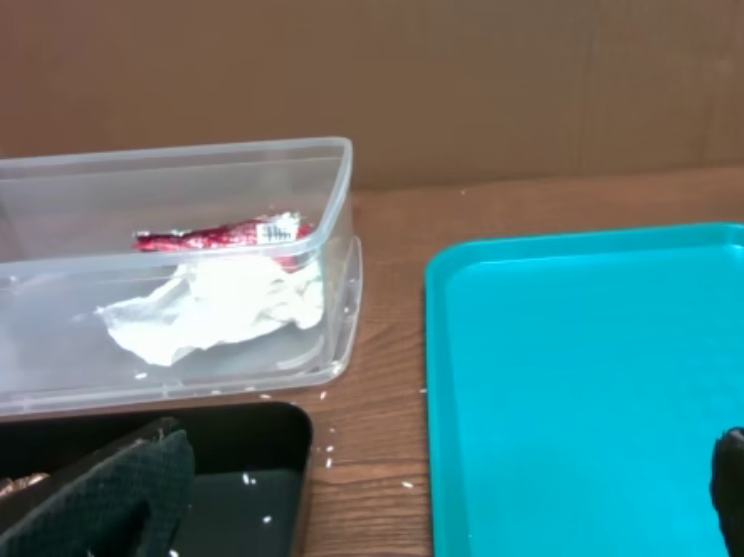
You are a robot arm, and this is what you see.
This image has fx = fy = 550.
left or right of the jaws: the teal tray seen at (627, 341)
Right.
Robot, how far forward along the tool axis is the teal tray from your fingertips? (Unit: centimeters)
23.5 cm.
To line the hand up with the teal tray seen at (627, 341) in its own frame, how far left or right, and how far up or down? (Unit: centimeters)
Right: 11.6 cm, then down: 14.1 cm.
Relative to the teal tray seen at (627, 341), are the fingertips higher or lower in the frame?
Lower.
